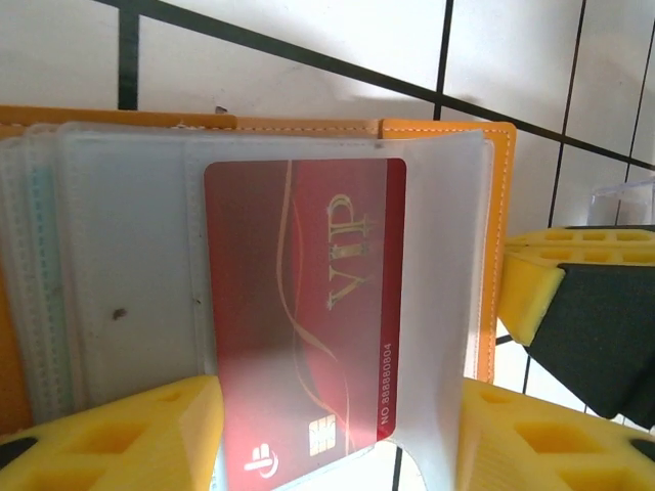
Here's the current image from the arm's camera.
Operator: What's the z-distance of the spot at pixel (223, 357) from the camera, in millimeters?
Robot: About 88 mm.
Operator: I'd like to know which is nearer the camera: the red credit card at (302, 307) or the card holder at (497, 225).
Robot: The red credit card is closest.
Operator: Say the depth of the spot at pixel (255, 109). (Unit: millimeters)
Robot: 101 mm from the camera.
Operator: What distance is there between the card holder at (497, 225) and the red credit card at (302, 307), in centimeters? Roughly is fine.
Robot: They're about 8 cm apart.
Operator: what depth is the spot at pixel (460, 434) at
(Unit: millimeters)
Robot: Maybe 82 mm.
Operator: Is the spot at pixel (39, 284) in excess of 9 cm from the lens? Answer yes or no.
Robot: no
